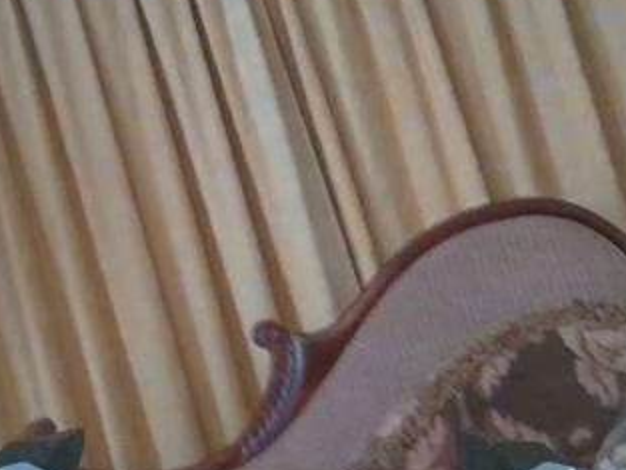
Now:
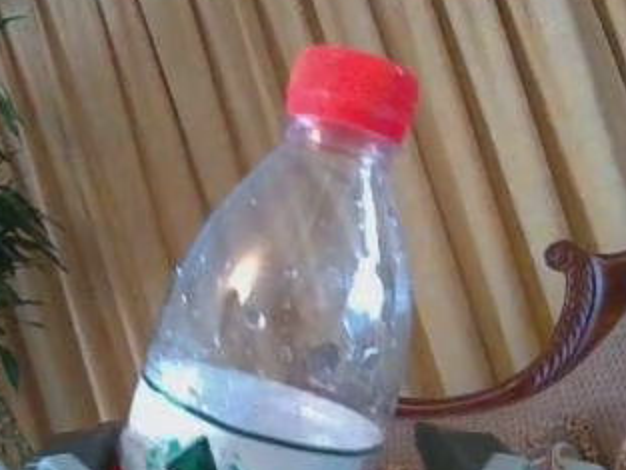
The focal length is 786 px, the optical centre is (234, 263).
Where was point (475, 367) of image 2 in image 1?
[190, 442]
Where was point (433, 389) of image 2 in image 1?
[150, 464]
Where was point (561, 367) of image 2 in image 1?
[264, 439]
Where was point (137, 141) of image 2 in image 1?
out of view
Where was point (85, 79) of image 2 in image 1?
out of view
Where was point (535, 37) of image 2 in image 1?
[251, 136]
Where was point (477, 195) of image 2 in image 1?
[196, 278]
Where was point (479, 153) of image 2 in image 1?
[199, 238]
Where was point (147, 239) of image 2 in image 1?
out of view
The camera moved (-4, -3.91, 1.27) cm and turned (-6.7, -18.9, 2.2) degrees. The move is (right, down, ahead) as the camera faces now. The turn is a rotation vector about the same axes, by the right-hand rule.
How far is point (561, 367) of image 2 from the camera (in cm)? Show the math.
Match in image 1: (264, 439)
Lens distortion: small
With the camera's turn undone = (264, 439) rotated by (6.7, 18.9, -2.2) degrees = (539, 346)
Shift in x = 539 − 561 = -22 px
Pixels from centre = 539 − 234 = 305 px
Depth = (focal length × move right − pixels from centre × move ahead) / shift = (786 × (-4) − 305 × 1.27) / (-22) = (-3144 − 387.35) / (-22) = -3531.35 / (-22) = 160.5 cm
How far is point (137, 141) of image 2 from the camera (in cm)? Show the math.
Match in image 1: out of view, so can't triangulate
Depth by eye ≈ 260.0 cm
